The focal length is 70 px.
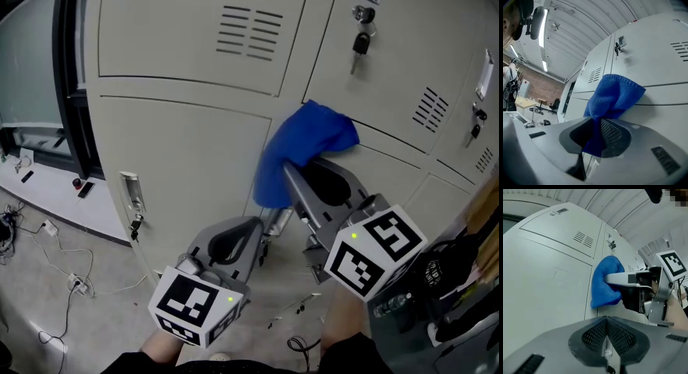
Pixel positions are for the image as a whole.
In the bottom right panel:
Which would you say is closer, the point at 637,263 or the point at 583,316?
the point at 583,316

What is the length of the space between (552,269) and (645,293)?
21.3 cm

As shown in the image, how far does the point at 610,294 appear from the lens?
0.439 ft

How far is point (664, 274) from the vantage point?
8.0 cm

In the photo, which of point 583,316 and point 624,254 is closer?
point 583,316

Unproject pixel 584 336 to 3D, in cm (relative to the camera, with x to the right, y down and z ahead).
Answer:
(-1.3, 5.7, 5.9)

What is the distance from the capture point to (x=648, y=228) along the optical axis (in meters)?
0.923

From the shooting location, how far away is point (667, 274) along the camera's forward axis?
0.077 meters

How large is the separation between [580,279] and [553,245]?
117mm

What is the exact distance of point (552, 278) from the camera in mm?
129

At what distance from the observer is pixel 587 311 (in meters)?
0.142

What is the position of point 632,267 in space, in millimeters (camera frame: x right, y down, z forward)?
(229, -92, 368)

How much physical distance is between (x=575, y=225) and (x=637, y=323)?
35.7 cm

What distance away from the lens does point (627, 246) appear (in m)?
0.477

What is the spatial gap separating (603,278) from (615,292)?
0.043m

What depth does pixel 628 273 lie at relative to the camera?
0.401ft

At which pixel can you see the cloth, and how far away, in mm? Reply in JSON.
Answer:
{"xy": [600, 285], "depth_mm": 141}
